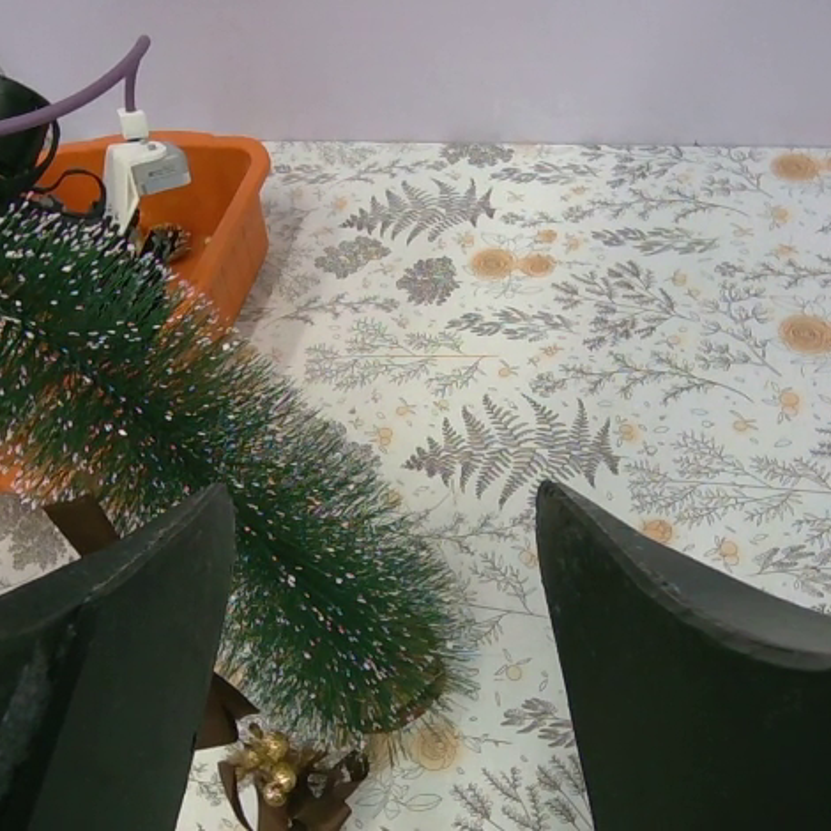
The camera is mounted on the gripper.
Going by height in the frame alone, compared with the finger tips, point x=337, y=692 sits lower.
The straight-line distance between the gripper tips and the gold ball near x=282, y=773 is 24.9 cm.
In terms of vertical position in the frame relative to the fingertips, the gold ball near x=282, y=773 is further down.
